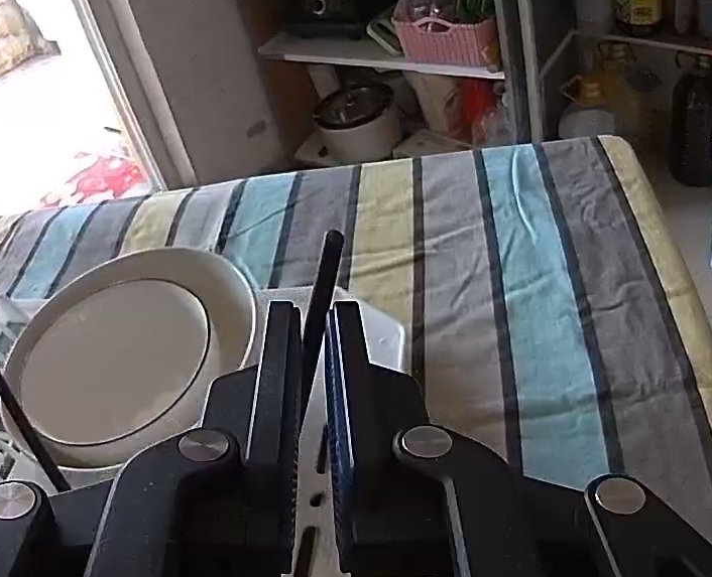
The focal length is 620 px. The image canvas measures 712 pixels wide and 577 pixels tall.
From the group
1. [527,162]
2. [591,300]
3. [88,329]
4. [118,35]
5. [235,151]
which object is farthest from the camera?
[235,151]

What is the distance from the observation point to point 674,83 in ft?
4.293

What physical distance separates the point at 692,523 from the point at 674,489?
0.021 meters

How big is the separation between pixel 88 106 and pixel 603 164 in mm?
2575

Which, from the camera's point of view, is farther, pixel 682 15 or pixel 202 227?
pixel 682 15

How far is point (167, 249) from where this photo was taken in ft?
1.192

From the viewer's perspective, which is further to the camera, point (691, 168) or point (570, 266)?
point (691, 168)

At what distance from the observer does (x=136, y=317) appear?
34.7cm

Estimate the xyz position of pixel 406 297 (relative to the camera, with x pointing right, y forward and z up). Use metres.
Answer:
(0.034, 0.412, -0.006)

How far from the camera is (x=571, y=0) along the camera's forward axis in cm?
124.8

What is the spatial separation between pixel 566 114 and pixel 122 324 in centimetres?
125.9

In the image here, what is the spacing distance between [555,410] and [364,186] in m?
0.258

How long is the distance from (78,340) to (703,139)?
1423mm

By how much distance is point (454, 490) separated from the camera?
0.075 meters

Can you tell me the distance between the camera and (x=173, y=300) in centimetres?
34.2

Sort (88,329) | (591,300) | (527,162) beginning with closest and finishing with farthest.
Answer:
(88,329)
(591,300)
(527,162)

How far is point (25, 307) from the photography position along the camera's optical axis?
1.523 ft

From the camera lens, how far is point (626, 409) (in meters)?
0.313

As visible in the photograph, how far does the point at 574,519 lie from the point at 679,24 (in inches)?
56.27

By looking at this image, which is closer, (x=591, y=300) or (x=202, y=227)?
(x=591, y=300)

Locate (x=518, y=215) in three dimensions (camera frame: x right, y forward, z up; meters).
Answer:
(0.119, 0.442, 0.050)

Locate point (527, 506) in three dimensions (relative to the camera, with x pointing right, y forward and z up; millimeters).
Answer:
(23, 78, -30)

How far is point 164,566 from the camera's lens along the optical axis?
0.201 feet
